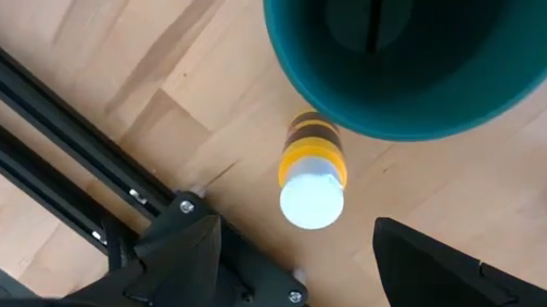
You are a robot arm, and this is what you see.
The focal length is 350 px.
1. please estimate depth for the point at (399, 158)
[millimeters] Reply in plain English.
The distance between the lens and the point at (399, 158) is 239mm.
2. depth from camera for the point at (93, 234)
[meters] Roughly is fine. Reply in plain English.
The point at (93, 234) lies at roughly 0.27m from the camera.
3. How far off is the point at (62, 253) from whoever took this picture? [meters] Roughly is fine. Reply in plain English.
The point at (62, 253) has a depth from the camera of 0.30m.
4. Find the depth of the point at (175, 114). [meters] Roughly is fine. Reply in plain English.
The range from the camera to the point at (175, 114) is 0.25m.
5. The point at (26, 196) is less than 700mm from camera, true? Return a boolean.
True
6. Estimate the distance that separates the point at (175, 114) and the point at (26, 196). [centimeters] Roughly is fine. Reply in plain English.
The point at (175, 114) and the point at (26, 196) sit about 16cm from each other.
